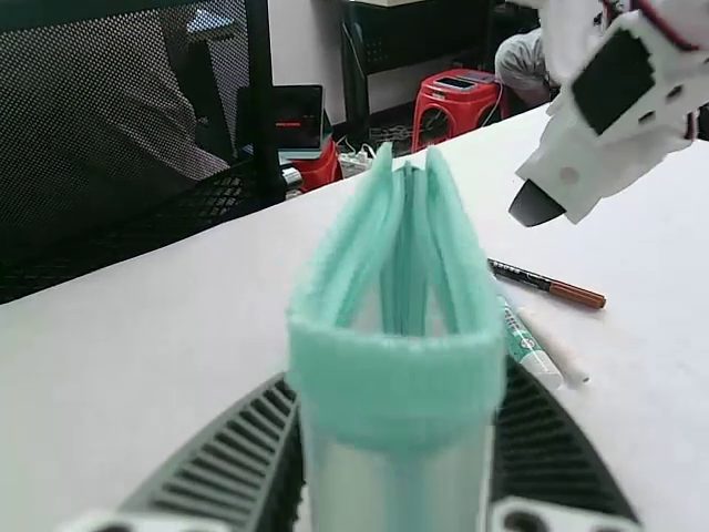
Of pixel (x=606, y=399) and pixel (x=291, y=252), the more distant from the viewpoint is pixel (x=291, y=252).
Comparing pixel (x=675, y=446) with pixel (x=74, y=387), the nearer to the camera is pixel (x=675, y=446).
Looking through the camera, pixel (x=274, y=345) is about thirty-five centimetres away.
Pixel (x=242, y=467) is at a depth of nine centimetres.
As the crow flies, pixel (x=74, y=387) to pixel (x=291, y=252) is nineteen centimetres.
